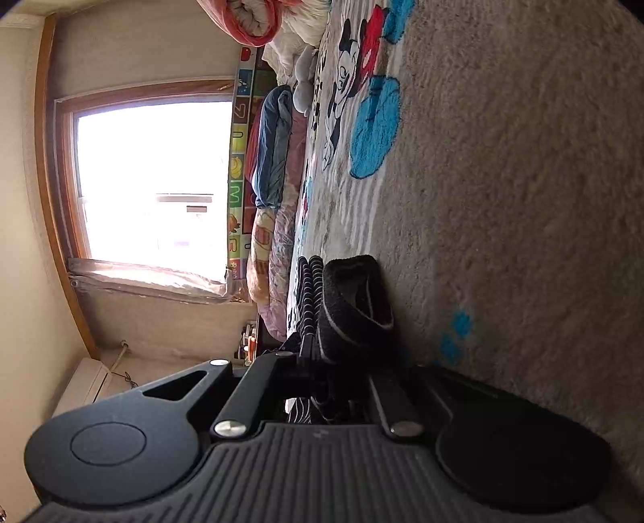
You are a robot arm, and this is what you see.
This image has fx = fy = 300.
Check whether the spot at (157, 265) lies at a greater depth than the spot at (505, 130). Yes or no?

Yes

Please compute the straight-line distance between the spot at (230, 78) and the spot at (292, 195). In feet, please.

Approx. 3.0 ft

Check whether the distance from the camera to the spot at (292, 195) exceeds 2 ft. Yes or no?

Yes

